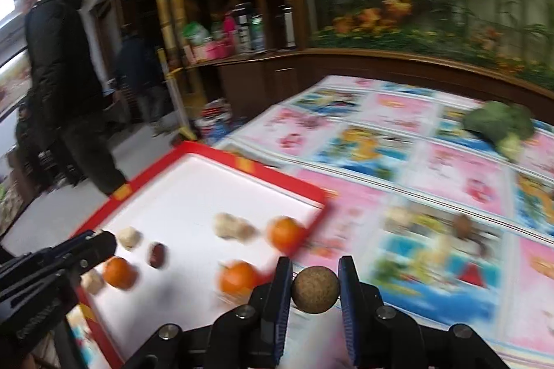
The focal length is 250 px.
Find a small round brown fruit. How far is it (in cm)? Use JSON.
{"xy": [314, 290], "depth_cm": 10.9}
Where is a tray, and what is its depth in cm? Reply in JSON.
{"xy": [249, 166], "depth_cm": 30.4}
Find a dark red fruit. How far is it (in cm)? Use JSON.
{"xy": [156, 255], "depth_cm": 21.6}
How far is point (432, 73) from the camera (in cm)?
98.6
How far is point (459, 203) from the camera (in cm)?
25.9
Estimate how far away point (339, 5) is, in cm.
107.8
